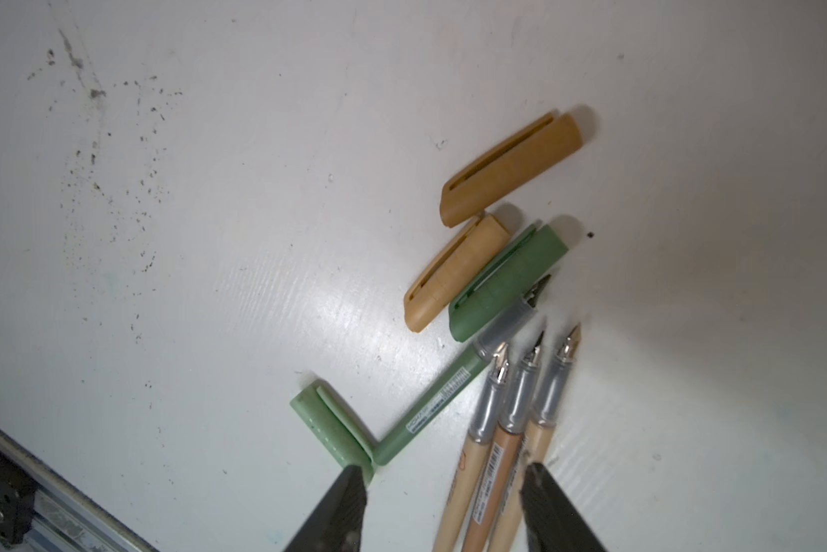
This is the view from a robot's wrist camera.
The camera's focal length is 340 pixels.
1. To wedge a folded napkin into the gap between the pale green cap at x=328, y=432 and the dark green cap at x=507, y=281, which side of the pale green cap at x=328, y=432 should it go against, from the camera's view: right or left?
right
2. Pulling a string tight with the dark green cap at x=507, y=281 as the anchor and the pale green cap at x=328, y=432 as the far end, which way does it stretch in the image, left or right?
left
3. If the photo were read like a map with north at the top, which of the green pen at x=440, y=400 or the dark green cap at x=507, y=281 would be further north?
the dark green cap
4. When a scanner sweeps this picture from top to bottom, does it reach the dark green cap at x=507, y=281 later than the green pen at x=440, y=400?
no
